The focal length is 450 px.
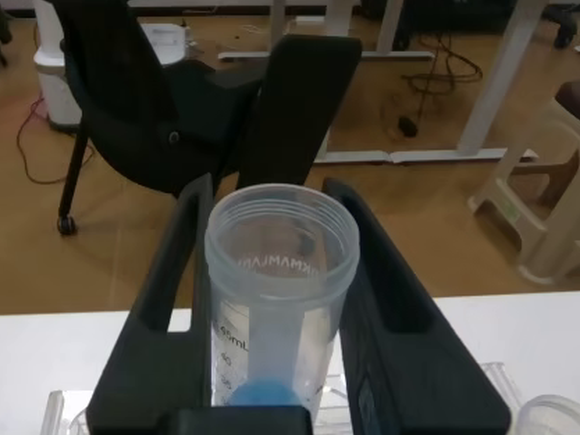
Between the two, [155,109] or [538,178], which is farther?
[538,178]

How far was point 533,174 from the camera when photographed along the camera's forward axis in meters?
1.755

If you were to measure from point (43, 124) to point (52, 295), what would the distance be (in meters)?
0.915

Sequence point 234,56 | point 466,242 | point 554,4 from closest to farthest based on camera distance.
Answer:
point 466,242
point 234,56
point 554,4

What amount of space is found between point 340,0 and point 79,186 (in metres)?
1.022

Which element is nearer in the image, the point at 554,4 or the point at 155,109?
the point at 155,109

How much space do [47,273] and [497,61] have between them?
1.561m

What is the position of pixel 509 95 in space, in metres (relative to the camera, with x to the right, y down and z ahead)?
(1.045, -0.590, 2.296)

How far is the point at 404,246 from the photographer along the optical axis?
1.439 metres

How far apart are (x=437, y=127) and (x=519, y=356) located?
5.898ft

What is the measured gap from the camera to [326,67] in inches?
31.55

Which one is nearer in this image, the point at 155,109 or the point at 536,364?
the point at 536,364

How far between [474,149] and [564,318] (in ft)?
5.012

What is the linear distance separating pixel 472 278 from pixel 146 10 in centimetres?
249.3

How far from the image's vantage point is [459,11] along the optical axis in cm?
277.2

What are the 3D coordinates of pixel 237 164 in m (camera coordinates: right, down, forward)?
(-0.101, -0.100, 0.842)

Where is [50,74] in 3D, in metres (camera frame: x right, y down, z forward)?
(-0.887, -0.533, 1.555)

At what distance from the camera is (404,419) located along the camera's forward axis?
7.9cm

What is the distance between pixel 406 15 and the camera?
102.52 inches

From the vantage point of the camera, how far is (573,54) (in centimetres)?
274.9

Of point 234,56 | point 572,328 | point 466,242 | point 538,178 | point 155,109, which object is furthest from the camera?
point 234,56

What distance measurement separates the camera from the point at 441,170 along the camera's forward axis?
176.4 cm

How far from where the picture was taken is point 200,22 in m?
2.725
